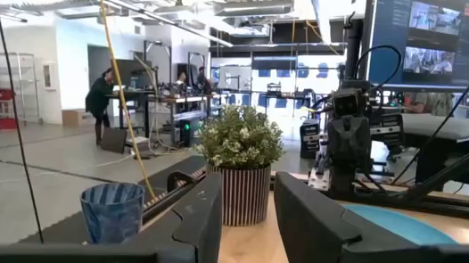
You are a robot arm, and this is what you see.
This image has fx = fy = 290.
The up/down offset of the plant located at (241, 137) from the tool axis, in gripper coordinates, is 13 centimeters down.
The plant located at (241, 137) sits 43 centimeters from the gripper's fingertips.
